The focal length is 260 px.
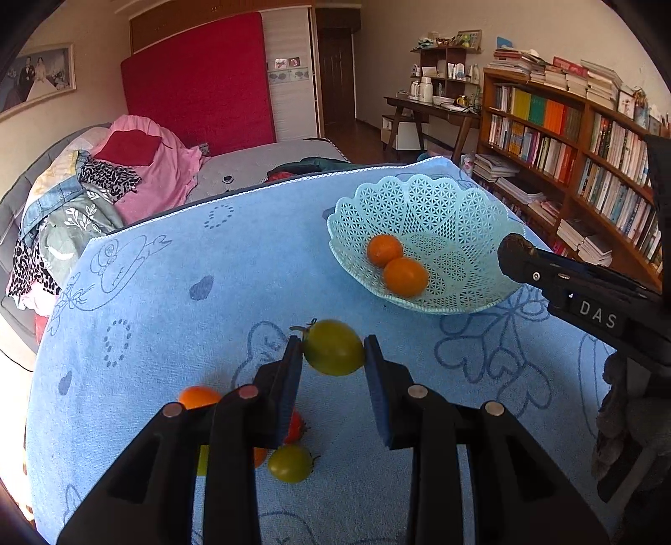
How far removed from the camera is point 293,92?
2576 mm

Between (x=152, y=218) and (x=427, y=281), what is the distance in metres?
0.50

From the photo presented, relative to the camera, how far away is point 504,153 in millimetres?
1259

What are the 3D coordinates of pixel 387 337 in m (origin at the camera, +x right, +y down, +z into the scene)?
(0.050, 0.055, 0.226)

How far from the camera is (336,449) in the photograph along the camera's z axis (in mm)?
160

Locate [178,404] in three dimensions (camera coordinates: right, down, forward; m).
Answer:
(-0.052, 0.043, 0.068)

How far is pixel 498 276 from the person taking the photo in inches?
9.11

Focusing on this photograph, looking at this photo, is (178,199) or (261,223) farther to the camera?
(178,199)

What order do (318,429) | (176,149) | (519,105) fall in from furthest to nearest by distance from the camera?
(176,149)
(519,105)
(318,429)

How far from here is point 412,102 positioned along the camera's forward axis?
1.76m

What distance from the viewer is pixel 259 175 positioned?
1416 millimetres

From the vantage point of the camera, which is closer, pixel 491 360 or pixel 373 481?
pixel 373 481

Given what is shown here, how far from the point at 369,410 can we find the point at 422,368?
2.28 inches

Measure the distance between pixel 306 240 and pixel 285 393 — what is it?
261mm

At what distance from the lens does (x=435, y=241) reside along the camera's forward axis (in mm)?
304

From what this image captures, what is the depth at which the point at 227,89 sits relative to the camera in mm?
2096

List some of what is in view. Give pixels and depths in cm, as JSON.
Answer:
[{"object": "basket", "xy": [424, 208], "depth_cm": 32.6}, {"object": "green tomato", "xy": [333, 347], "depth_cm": 11.6}]

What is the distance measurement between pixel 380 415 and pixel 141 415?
8.82 inches
